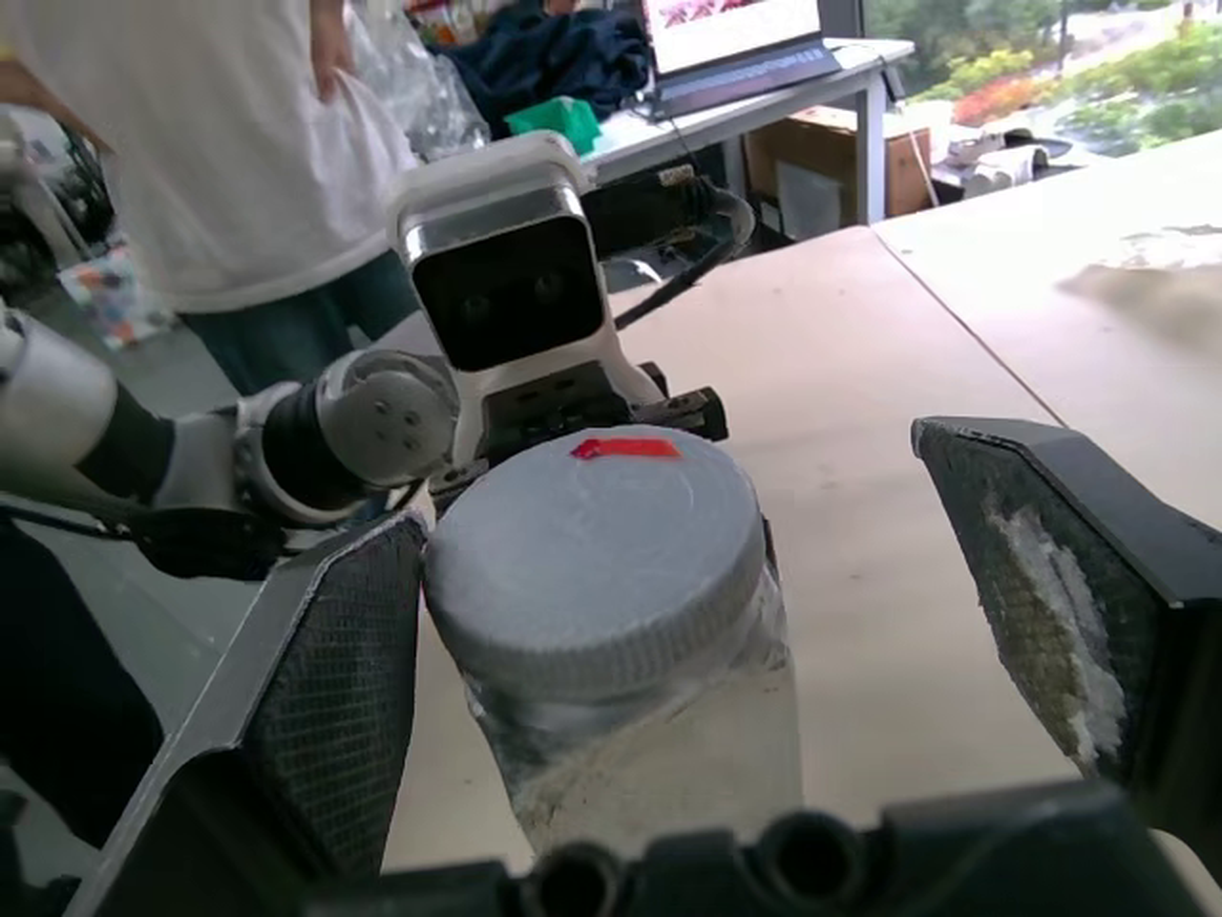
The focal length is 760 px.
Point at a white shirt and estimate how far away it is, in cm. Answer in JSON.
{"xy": [249, 182], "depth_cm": 92.7}
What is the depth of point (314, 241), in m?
0.962
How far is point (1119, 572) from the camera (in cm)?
6.2
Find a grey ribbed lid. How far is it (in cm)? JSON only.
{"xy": [579, 577], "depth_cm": 8.7}
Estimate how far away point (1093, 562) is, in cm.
6.5
